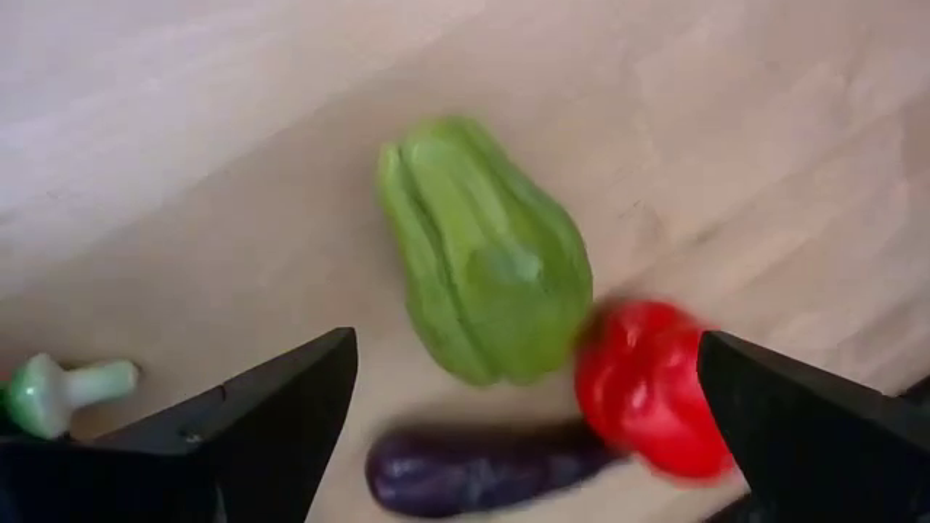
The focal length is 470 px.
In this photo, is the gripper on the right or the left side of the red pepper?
left
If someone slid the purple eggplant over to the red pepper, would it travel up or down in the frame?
up
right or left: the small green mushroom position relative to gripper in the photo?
left
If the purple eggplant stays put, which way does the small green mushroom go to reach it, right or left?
right
